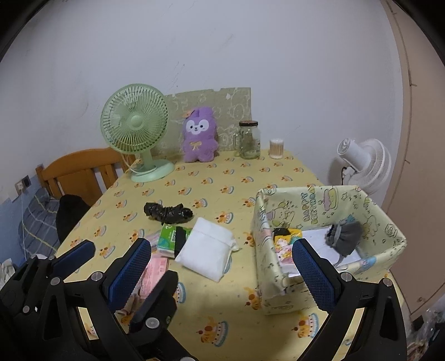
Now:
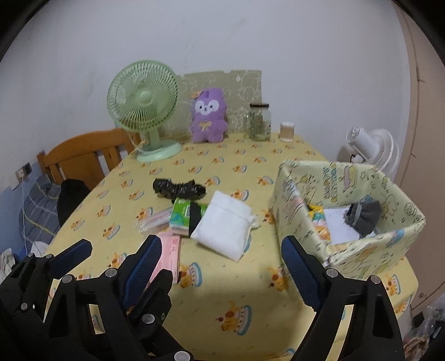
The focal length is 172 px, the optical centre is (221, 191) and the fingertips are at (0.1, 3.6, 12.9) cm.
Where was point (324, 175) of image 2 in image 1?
[303, 199]
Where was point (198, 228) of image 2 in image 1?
[182, 253]
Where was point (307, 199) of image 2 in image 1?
[286, 223]
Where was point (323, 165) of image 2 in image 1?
[301, 190]
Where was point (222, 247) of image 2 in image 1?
[203, 269]
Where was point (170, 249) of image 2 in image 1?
[158, 270]
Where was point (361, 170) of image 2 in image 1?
[342, 191]
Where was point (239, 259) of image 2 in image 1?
[219, 280]
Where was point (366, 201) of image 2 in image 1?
[347, 222]
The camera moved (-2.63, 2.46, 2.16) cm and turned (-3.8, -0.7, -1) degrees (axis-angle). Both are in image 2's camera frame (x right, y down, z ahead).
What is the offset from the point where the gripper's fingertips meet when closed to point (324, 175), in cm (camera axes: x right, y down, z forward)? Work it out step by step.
In image 1: (303, 199)
Lens distortion: too large to triangulate
Depth by eye ≈ 22.8 cm
Right of the camera ≈ 15.9 cm
Down from the camera ≈ -2.5 cm
From the fingertips = (right, down, depth) − fingertips = (15.9, -2.5, 22.8) − (0.1, 3.6, 12.9) = (15.8, -6.1, 9.9) cm
Would closing now pinch that exact spot? no
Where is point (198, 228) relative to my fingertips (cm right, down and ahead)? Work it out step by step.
In image 1: (182, 253)
Lens distortion: too large to triangulate
Depth by eye ≈ 20.9 cm
Right of the camera ≈ -2.8 cm
Down from the camera ≈ 4.7 cm
From the fingertips = (right, down, depth) − fingertips = (-2.8, 4.7, 20.9) − (0.1, 3.6, 12.9) = (-2.9, 1.1, 8.0) cm
Would closing now pinch that exact spot? no
